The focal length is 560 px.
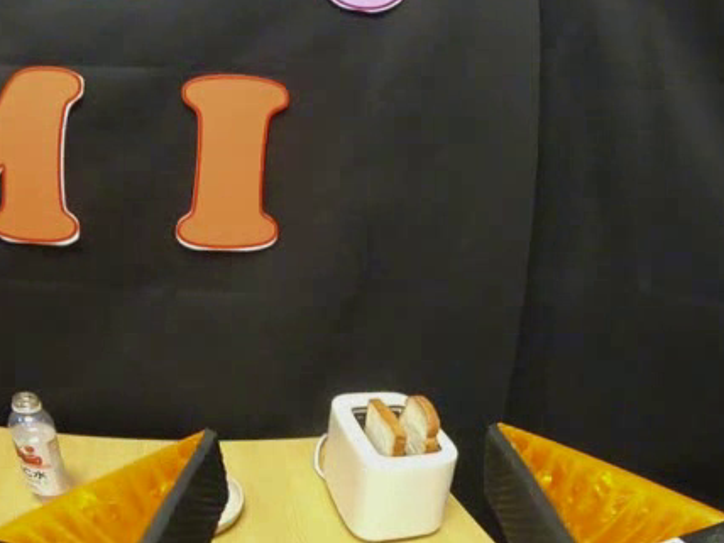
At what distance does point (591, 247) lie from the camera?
88.4 cm

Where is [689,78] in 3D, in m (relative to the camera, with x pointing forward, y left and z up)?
(0.691, -0.524, 0.323)

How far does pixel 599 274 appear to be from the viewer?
869 millimetres

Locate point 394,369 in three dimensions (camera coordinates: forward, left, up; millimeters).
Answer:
(989, -61, -208)

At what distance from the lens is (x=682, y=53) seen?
692mm

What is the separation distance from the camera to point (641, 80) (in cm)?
76.9

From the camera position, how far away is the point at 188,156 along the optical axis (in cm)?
79.4

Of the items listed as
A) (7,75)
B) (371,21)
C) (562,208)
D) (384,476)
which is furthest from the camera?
(562,208)

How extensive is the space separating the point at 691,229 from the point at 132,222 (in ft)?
2.830

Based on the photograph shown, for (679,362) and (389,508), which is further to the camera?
(679,362)

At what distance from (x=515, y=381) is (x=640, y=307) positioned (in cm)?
33.2

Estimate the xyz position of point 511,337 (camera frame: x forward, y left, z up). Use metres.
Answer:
(1.042, -0.295, -0.154)

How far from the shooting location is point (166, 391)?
88.1 centimetres

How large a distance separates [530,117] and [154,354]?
828mm

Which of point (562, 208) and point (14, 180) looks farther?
point (562, 208)

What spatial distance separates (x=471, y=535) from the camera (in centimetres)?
63.5

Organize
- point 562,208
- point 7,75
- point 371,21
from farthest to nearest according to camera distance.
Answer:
1. point 562,208
2. point 371,21
3. point 7,75

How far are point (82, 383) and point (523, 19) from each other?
1.106 metres

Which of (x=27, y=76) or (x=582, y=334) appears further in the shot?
(x=582, y=334)

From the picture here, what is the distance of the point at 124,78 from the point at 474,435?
3.296ft

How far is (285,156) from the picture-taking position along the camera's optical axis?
2.745 ft

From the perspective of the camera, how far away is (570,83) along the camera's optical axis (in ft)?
2.969

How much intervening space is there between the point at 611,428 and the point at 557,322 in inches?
9.75
